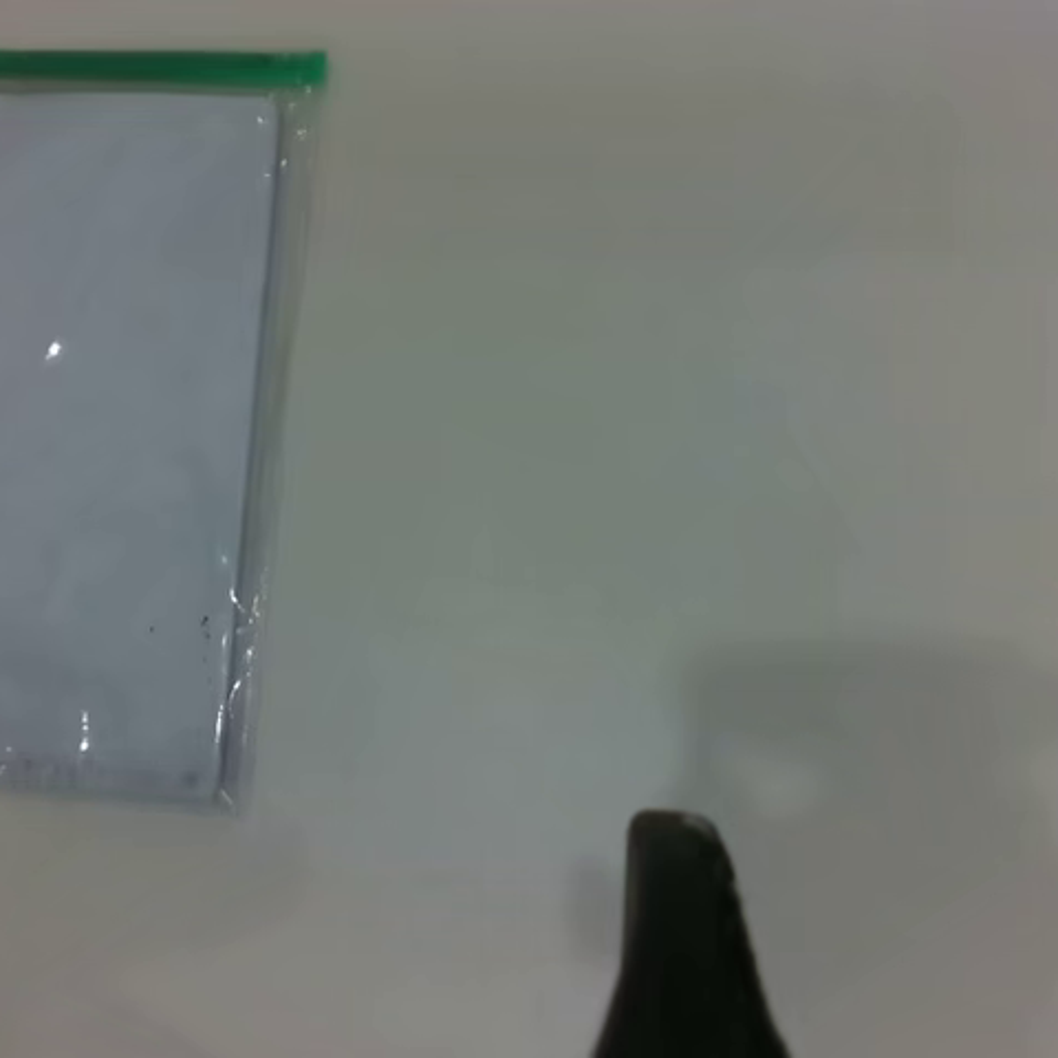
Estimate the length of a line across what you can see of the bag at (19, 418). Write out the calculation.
Actual size ≈ 23.7 cm
Endpoints: (4, 783), (36, 54)
Size in the image = √((36 - 4)² + (783 - 54)²) = 730 px
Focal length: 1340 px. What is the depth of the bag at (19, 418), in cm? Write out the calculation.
Depth = focal length × actual size / size in the image = 1340 × 23.7 / 730 = 43.5 cm
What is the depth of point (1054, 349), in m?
0.399
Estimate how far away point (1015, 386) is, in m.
0.399
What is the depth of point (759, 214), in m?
0.414
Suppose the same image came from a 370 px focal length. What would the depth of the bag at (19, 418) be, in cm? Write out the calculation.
Depth = focal length × actual size / size in the image = 370 × 23.7 / 730 = 12.0 cm
